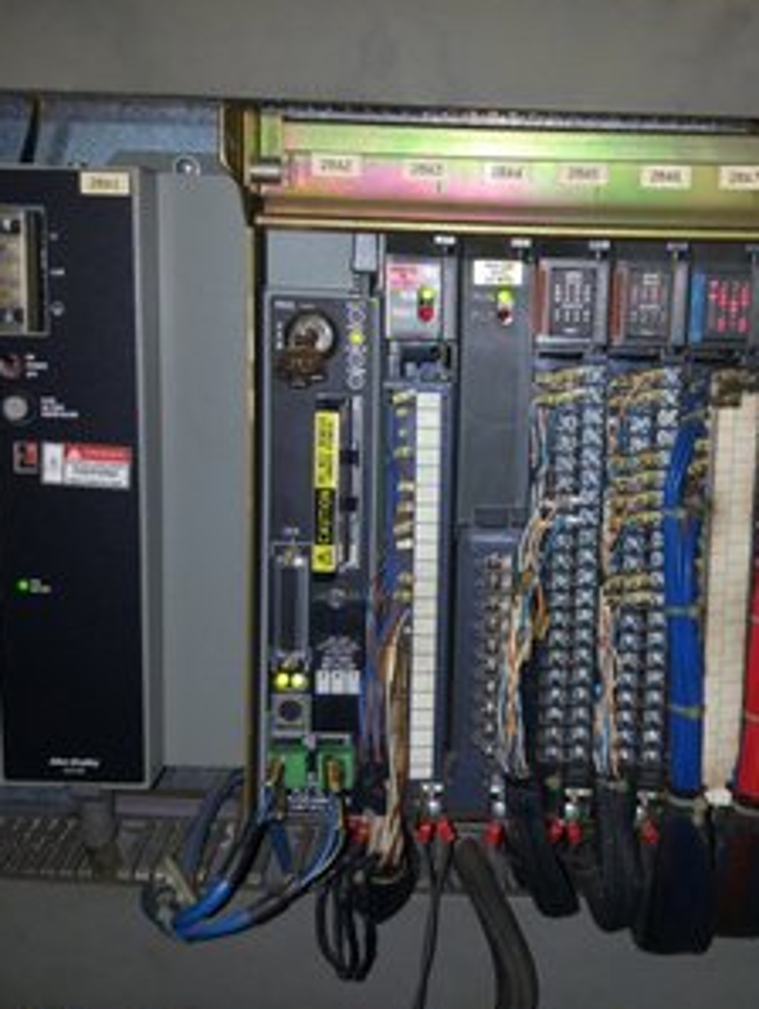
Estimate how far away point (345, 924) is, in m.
0.471
